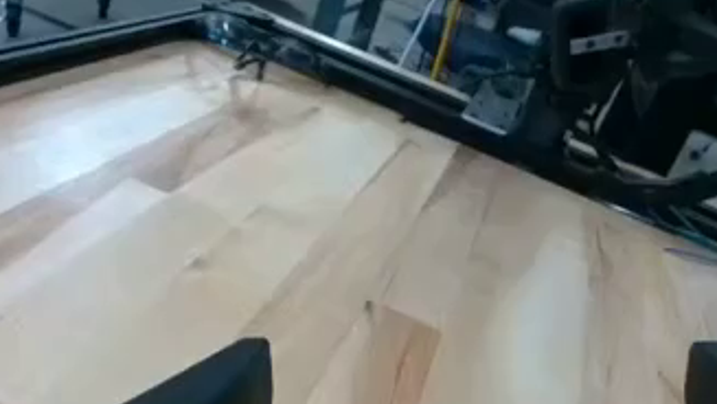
Input: Of the spot at (593, 319) and the spot at (351, 378), is the latter farther from the camera? Answer yes or no.
Output: no
Input: camera to the spot at (14, 1) longer than camera to the spot at (461, 244)? Answer yes or no.
Output: yes
Input: Now find how far the spot at (358, 229) is from the spot at (14, 1). I need it in cm.
Output: about 258.2 cm
Input: I want to know how far the spot at (351, 378) is from the spot at (678, 288). I need it in cm.
Output: about 30.8 cm
Input: Distance of the spot at (382, 170) from the lens, in cm?
Output: about 54.6 cm
Input: The spot at (678, 288) is how far from the camera, in cm?
Output: about 52.0 cm
